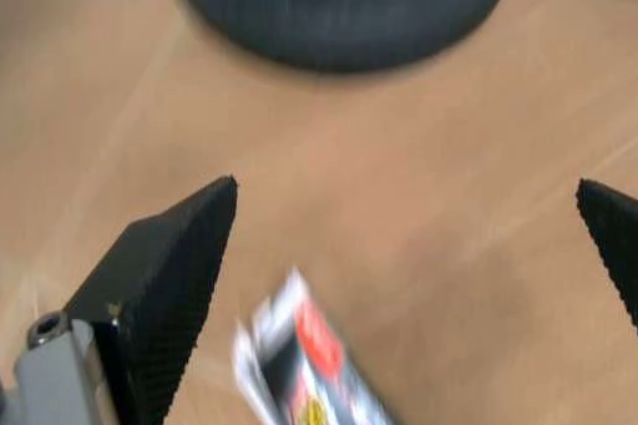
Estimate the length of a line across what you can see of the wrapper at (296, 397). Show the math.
Actual size ~ 7.5 cm
Edges: (260, 421), (352, 362)
Size in the image = sqrt((352 - 260)**2 + (421 - 362)**2) = 109 px
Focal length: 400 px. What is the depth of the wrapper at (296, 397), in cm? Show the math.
Depth = focal length * actual size / size in the image = 400 * 7.5 / 109 = 27.5 cm
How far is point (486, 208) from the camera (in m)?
0.358
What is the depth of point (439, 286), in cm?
33.2
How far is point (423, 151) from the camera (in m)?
0.377
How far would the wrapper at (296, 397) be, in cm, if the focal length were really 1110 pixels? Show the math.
Depth = focal length * actual size / size in the image = 1110 * 7.5 / 109 = 76.4 cm
